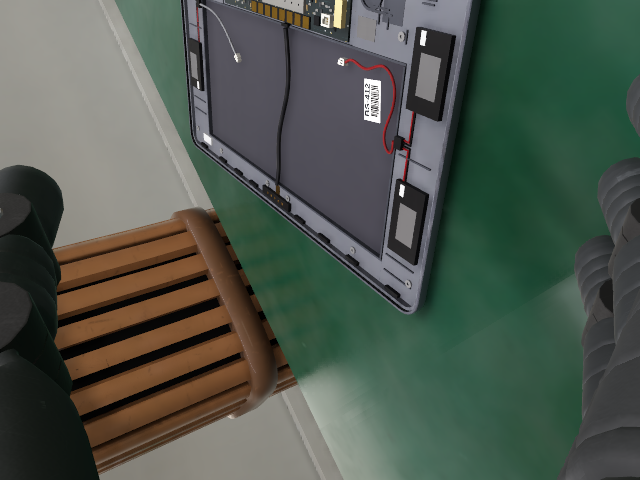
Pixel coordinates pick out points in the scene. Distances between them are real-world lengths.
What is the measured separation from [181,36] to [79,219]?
2054 mm

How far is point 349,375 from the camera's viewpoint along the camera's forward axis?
0.377 metres

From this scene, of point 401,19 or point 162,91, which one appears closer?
point 401,19

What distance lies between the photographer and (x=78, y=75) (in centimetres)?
268.1

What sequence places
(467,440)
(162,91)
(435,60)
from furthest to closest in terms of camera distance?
(162,91) → (467,440) → (435,60)

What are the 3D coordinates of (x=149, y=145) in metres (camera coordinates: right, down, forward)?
(-0.820, -0.455, 2.622)

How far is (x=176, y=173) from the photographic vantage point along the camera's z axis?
2597 millimetres

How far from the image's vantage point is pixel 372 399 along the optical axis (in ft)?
1.180

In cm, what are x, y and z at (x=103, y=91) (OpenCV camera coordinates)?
(-106.6, -73.2, 268.5)

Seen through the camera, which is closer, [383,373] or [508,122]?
[508,122]

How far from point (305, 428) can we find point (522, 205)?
212.1cm

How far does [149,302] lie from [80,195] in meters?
1.975

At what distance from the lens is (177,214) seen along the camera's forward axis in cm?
69.7

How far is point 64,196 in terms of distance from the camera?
234.0 centimetres

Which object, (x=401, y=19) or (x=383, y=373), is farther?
(x=383, y=373)

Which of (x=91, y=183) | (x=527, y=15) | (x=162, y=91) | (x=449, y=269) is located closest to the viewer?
(x=527, y=15)

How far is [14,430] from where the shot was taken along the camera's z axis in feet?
0.236

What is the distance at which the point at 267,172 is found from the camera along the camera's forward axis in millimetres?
397

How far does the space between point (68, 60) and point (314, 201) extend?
9.179 feet

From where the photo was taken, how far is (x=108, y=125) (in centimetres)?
259.7

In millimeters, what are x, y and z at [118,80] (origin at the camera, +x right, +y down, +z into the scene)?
(-1017, -805, 2751)

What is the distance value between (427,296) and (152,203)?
2341 mm

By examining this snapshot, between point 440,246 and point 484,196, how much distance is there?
0.040m
